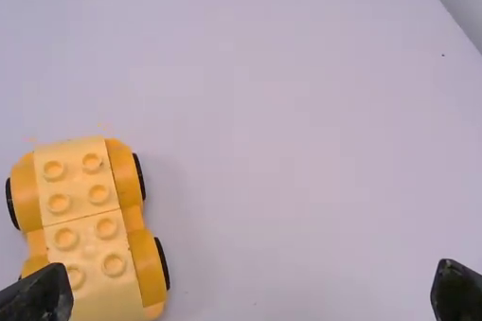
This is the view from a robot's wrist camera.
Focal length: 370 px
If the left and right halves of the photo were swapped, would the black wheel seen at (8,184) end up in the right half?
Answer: yes
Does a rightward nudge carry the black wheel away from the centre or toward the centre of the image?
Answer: toward the centre
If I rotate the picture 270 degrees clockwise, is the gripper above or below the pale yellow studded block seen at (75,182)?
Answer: above
